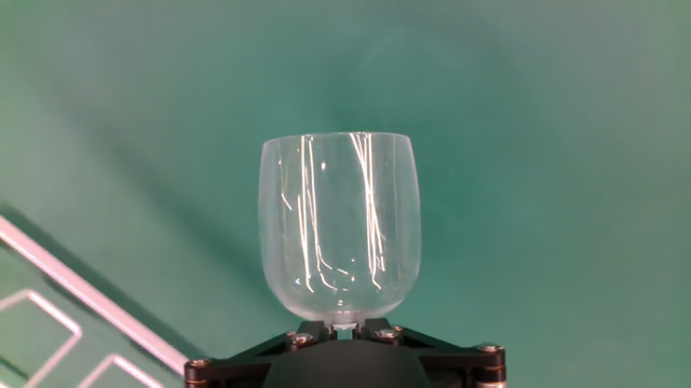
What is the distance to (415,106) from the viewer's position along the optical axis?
0.318 m

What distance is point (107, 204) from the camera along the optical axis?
13.05 inches

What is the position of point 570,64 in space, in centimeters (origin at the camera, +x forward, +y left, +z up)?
(31.3, -14.1, 8.8)

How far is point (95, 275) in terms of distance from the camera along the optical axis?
345 millimetres

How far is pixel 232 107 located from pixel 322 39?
2.84 inches

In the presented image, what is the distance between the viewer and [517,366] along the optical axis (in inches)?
14.64

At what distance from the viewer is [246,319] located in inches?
14.07

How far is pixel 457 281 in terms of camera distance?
0.352 m

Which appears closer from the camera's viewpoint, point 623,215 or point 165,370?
point 623,215

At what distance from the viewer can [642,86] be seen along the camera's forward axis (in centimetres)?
31.7

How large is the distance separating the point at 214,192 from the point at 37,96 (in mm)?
126

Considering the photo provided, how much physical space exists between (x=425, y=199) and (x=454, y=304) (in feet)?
0.273

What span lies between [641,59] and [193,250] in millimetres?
323

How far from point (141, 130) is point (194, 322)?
14.2 centimetres

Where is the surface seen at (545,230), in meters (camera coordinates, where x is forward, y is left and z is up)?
(0.343, -0.138, -0.021)

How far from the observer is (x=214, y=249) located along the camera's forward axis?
0.342 m

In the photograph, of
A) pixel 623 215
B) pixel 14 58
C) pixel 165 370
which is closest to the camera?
pixel 14 58

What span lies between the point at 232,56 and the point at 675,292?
13.92 inches

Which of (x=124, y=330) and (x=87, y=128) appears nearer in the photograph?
(x=87, y=128)

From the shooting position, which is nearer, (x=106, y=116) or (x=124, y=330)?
(x=106, y=116)

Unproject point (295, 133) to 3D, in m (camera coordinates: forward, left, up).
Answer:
(0.322, 0.036, 0.045)

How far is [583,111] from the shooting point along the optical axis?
1.054 ft

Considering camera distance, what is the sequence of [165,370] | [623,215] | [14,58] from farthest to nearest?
[165,370] → [623,215] → [14,58]
